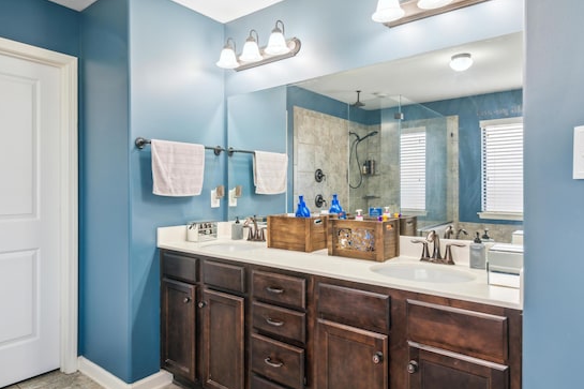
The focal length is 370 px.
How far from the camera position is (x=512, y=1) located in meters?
1.57

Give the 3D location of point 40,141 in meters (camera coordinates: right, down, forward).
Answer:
(-1.66, -0.34, 2.43)

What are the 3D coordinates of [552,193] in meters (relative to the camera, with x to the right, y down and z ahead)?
(0.68, 0.00, 0.98)

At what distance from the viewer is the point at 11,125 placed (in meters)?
2.31

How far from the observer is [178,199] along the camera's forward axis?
250 cm

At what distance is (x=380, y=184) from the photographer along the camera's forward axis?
6.85 feet

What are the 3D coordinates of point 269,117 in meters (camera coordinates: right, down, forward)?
(-0.16, -0.53, 2.57)

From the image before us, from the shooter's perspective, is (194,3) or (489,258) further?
(194,3)

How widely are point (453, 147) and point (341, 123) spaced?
650 mm

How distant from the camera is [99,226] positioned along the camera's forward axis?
8.09 ft

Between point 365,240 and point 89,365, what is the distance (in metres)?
2.05

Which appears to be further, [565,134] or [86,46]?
[86,46]

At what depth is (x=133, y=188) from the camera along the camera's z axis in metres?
2.25

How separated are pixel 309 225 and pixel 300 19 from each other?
130 cm

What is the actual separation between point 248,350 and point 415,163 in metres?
1.31

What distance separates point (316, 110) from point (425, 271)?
1.15 meters

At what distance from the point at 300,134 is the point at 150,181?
3.27 feet

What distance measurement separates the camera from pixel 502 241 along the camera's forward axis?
1681mm

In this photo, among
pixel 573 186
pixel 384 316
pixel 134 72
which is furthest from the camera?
pixel 134 72

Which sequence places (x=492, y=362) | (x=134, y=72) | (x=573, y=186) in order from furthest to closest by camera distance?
(x=134, y=72) → (x=492, y=362) → (x=573, y=186)

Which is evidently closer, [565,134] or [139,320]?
[565,134]

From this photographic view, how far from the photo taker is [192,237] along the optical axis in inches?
98.4

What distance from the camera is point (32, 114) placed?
2.40m
